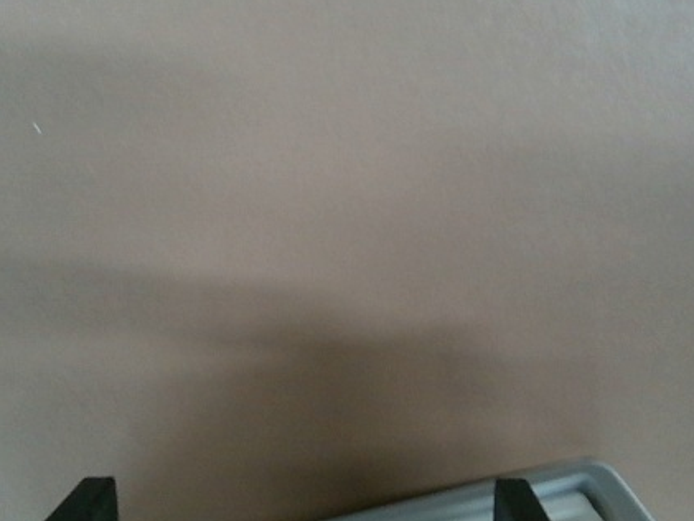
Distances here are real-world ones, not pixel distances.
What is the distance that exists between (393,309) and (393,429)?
2.50 inches

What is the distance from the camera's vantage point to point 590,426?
31.0cm

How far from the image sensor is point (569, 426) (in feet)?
1.015

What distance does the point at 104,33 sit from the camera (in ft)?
0.783

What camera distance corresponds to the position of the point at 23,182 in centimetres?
25.6

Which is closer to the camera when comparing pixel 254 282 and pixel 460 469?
pixel 254 282

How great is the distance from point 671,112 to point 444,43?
98mm

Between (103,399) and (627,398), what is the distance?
0.248m

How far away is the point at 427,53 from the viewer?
24.7 cm

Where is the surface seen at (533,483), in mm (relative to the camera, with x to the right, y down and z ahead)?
(91, 109, 307)

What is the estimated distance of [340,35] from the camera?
243mm

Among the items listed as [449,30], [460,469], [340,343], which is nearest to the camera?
[449,30]

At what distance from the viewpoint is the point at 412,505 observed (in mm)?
313

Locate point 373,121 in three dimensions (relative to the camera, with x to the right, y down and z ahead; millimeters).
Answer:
(10, -55, 255)

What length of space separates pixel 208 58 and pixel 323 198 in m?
0.070

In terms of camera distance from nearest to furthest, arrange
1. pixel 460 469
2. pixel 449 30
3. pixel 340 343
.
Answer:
1. pixel 449 30
2. pixel 340 343
3. pixel 460 469

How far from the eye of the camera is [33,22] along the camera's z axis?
236mm

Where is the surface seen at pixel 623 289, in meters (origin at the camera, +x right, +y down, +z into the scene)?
(0.124, 0.013, 0.286)

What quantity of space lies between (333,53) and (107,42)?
0.278 ft

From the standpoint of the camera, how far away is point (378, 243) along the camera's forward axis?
0.272m

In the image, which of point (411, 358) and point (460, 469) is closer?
point (411, 358)

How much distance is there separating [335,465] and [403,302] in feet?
0.302

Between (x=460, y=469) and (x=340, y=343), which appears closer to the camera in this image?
(x=340, y=343)
